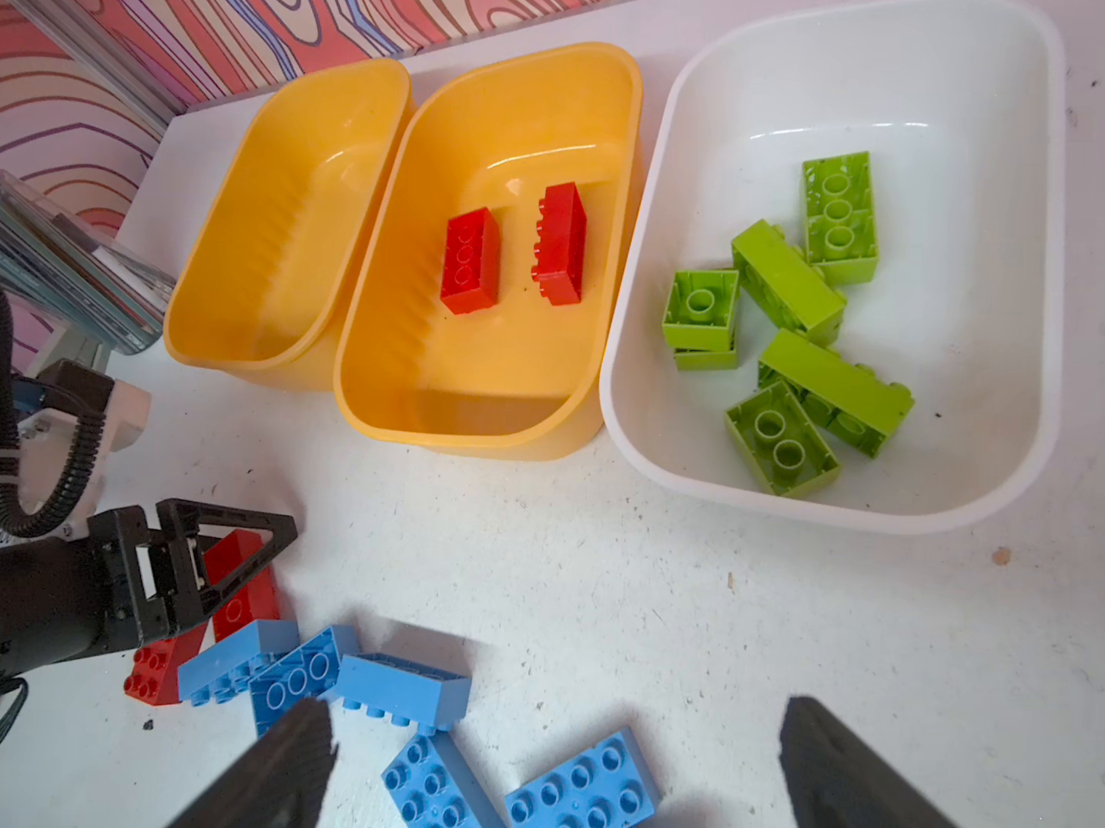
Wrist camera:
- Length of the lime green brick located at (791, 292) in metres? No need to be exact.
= 0.07
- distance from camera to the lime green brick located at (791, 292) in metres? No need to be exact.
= 0.25
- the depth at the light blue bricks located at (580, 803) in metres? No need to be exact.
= 0.23
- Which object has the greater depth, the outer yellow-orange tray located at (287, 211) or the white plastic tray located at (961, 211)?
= outer yellow-orange tray
